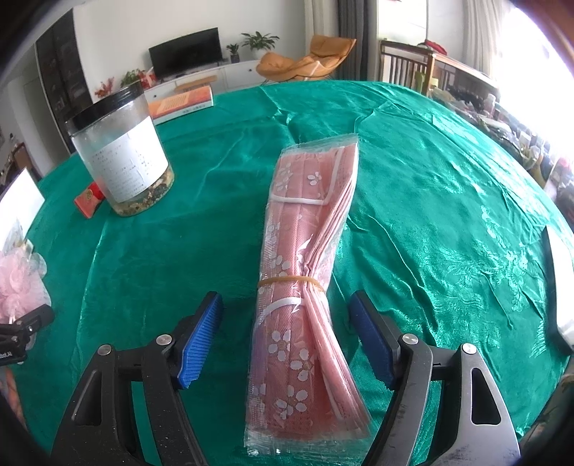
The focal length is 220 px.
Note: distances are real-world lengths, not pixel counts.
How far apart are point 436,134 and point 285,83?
38.0 cm

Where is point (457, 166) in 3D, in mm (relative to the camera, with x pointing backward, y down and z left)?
(-210, -90, -221)

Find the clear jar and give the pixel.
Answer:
[121, 153]

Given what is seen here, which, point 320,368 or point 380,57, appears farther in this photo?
point 380,57

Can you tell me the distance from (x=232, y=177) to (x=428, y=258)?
0.19m

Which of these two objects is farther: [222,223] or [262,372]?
[222,223]

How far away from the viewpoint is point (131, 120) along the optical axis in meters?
0.14

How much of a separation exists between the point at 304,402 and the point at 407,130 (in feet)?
1.15

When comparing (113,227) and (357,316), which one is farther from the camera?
(113,227)

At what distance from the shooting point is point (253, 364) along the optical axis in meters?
0.08

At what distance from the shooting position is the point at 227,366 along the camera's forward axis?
0.10 m

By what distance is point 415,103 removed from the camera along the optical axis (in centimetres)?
37.8

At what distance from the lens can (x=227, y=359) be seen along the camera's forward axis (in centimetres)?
10.5

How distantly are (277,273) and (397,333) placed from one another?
0.06 metres

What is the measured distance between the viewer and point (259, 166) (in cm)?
21.6

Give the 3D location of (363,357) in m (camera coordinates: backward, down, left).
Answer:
(-0.101, 0.064, -0.042)

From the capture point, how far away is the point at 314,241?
0.339ft

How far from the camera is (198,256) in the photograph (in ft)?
0.50
